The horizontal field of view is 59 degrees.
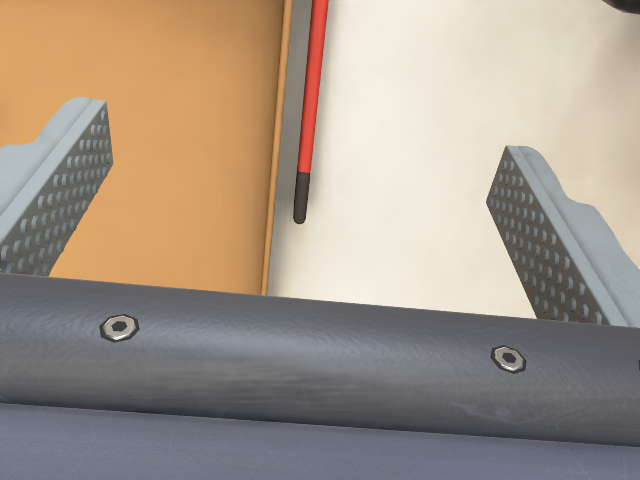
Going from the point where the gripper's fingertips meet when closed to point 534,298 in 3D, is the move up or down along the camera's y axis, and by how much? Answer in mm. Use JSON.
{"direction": "down", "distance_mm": 38}

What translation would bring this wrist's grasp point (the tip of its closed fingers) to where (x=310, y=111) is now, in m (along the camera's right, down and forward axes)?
(0.000, -0.029, 0.073)

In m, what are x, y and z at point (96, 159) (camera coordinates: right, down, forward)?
(-0.058, -0.021, 0.146)

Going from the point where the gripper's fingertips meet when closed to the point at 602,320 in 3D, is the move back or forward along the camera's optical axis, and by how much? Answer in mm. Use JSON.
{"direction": "back", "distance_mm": 56}

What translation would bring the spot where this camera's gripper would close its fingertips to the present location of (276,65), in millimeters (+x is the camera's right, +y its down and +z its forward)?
(-14, -47, 71)

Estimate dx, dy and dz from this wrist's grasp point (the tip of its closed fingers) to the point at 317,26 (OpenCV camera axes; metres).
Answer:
(0.003, -0.057, 0.053)

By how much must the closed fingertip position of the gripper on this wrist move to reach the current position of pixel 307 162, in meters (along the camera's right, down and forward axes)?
(-0.002, -0.009, 0.087)

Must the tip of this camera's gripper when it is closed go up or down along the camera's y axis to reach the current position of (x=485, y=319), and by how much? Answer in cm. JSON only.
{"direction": "down", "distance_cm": 3.6}

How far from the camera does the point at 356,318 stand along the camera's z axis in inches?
3.04

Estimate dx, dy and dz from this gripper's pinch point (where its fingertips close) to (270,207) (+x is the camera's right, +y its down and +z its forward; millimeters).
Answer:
(-18, 10, 88)

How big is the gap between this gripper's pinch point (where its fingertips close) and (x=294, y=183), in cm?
11.1

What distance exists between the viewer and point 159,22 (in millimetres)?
223

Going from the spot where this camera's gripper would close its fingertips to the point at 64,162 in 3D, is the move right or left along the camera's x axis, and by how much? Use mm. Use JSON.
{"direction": "left", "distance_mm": 54}

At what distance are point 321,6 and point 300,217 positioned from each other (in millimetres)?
93

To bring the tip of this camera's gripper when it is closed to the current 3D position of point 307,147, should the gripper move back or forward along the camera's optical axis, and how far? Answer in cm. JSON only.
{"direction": "forward", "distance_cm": 8.2}

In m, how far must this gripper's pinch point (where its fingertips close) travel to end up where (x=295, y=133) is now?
0.10

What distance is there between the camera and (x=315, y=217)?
285mm

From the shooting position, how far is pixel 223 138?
0.25 metres
